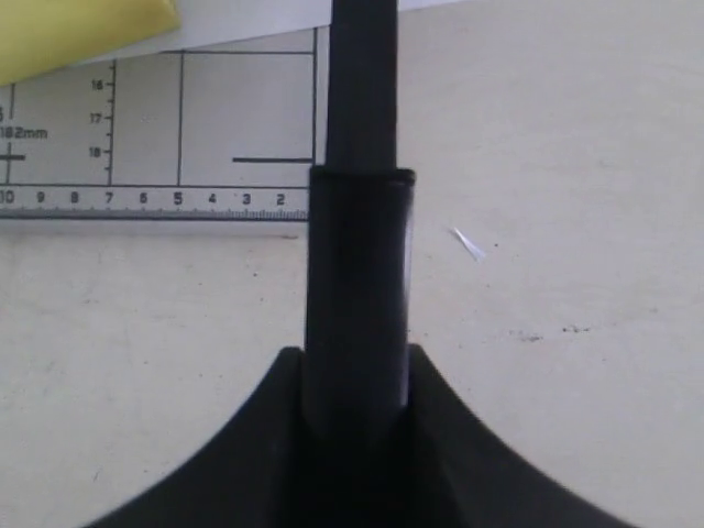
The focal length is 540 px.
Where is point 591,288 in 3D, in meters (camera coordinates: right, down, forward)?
(0.084, 0.017, 0.191)

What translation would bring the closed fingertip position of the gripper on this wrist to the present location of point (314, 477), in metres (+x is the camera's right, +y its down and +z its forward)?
(-0.004, -0.001, -0.050)

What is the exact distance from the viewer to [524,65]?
0.20 meters

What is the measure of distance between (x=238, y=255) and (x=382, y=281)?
126 mm

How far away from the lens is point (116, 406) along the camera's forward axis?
196mm

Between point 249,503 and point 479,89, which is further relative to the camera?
point 479,89

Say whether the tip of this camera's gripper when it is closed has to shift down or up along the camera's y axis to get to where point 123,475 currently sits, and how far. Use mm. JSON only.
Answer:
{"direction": "down", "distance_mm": 52}

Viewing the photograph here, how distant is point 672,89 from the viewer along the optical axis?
0.637 ft

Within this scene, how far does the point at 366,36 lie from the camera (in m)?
0.09

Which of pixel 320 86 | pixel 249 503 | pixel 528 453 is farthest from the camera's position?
pixel 528 453

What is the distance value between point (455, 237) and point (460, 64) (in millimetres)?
63

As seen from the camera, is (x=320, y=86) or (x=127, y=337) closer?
(x=320, y=86)

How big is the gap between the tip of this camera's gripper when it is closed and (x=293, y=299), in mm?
79

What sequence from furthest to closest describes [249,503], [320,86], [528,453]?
[528,453]
[320,86]
[249,503]

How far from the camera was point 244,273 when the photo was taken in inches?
7.74

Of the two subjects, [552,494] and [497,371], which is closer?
[552,494]

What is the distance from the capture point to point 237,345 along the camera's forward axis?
19.5cm

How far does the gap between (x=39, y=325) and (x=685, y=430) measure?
0.756ft

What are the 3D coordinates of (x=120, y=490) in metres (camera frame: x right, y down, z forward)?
(-0.081, 0.089, 0.194)

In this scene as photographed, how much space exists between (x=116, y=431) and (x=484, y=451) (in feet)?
0.53

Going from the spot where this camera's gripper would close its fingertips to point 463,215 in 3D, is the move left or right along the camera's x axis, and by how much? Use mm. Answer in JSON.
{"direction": "right", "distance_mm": 41}

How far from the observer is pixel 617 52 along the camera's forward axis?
0.642 ft

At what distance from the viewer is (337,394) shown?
0.269 ft

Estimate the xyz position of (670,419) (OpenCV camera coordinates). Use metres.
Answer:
(0.109, 0.061, 0.187)

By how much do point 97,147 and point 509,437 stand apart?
164mm

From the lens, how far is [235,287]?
0.20 meters

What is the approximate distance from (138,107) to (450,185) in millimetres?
107
